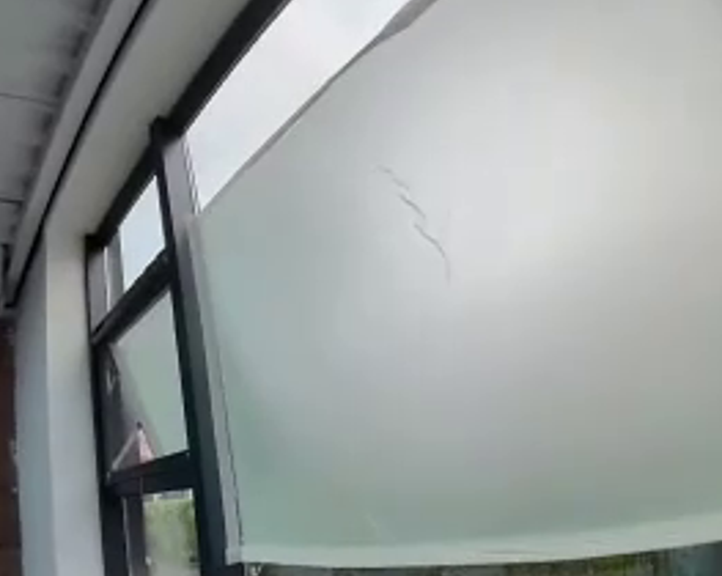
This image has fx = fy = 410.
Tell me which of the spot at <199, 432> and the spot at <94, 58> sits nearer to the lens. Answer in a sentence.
Looking at the spot at <199, 432> and the spot at <94, 58>, what sits nearer the lens is the spot at <199, 432>.
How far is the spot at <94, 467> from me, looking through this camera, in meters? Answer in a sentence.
From where the picture was taken, the spot at <94, 467> is about 1.53 m away.
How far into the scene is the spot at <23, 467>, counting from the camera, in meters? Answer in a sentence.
The estimated depth of the spot at <23, 467> from the camera is 1.74 m.
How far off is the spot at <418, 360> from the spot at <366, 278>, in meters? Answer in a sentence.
The spot at <366, 278> and the spot at <418, 360> are 0.23 m apart.
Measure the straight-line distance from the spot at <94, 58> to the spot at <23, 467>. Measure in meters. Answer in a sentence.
The actual distance between the spot at <94, 58> and the spot at <23, 467> is close to 2.27 m.
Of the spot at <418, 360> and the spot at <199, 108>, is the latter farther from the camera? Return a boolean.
True
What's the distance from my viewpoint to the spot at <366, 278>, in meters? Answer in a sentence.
From the lens, the spot at <366, 278> is about 1.04 m away.
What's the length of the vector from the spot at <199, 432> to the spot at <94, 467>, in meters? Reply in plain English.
Straight-line distance, the spot at <199, 432> to the spot at <94, 467>: 0.91 m.
